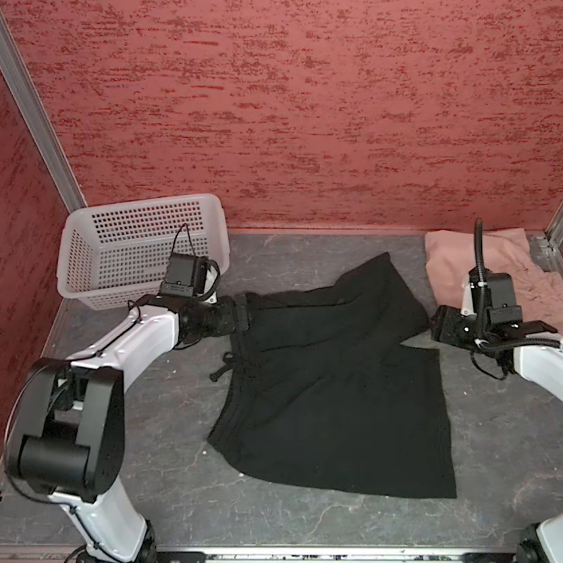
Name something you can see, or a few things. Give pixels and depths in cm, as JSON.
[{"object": "black shorts", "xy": [332, 383], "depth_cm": 94.5}, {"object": "white plastic basket", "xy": [112, 253], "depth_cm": 118.4}]
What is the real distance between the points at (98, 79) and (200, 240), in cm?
41.5
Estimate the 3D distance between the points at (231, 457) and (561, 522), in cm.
51.6
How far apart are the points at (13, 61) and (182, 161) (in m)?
0.361
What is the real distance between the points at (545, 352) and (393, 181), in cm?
61.2
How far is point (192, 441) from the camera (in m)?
0.898
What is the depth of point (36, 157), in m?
1.047
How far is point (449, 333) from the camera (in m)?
0.856
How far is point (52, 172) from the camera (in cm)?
109.3
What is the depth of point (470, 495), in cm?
84.1
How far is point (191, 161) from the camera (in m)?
1.122
